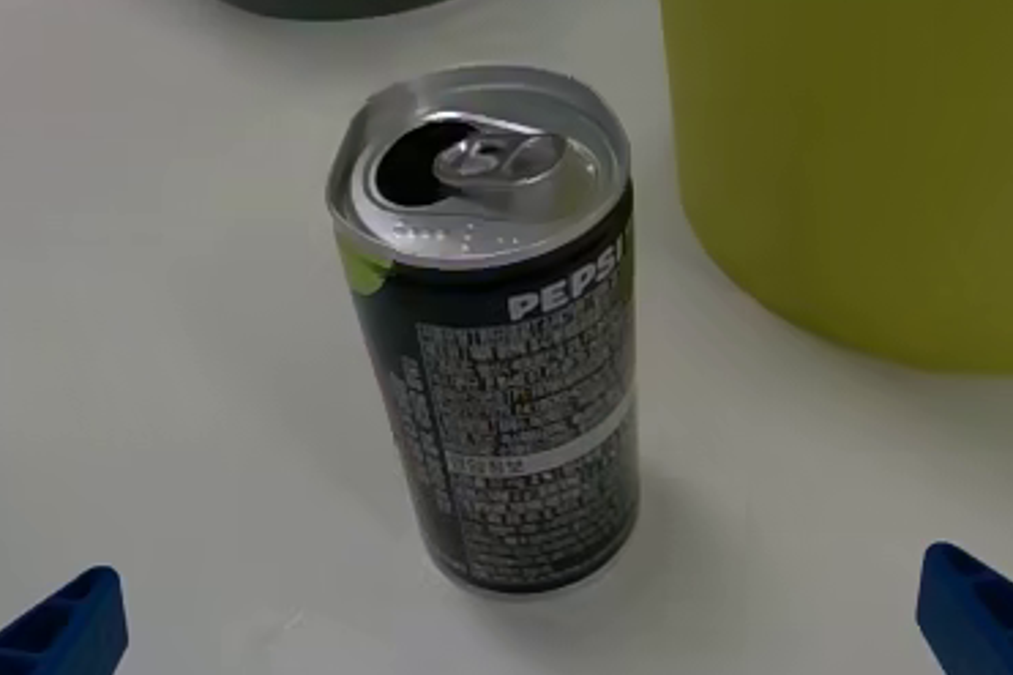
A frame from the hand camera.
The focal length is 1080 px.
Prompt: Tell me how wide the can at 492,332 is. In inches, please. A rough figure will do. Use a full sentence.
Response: The width across the can at 492,332 works out to 2 inches.

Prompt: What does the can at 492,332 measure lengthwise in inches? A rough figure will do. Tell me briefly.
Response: The estimated length of the can at 492,332 is 4 inches.

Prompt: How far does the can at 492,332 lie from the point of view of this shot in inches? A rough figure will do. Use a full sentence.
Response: The photo places the can at 492,332 at a depth of 7 inches.

